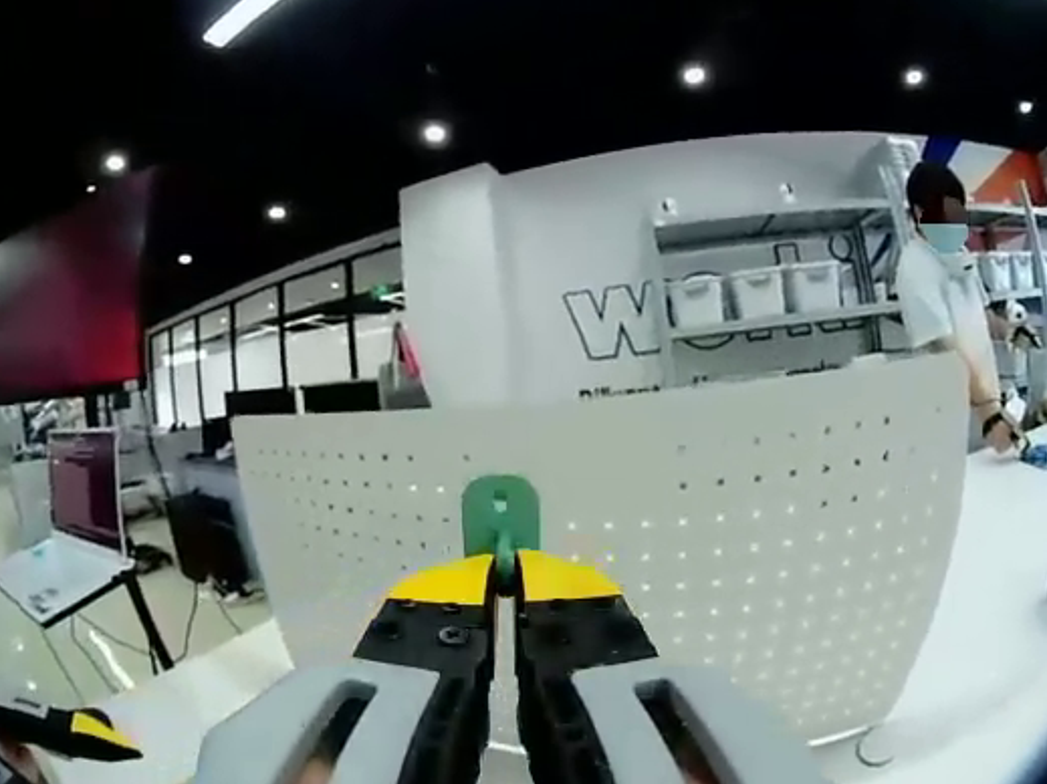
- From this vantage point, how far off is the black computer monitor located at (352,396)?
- 136.4 inches
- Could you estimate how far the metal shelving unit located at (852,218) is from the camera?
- 71.5 inches
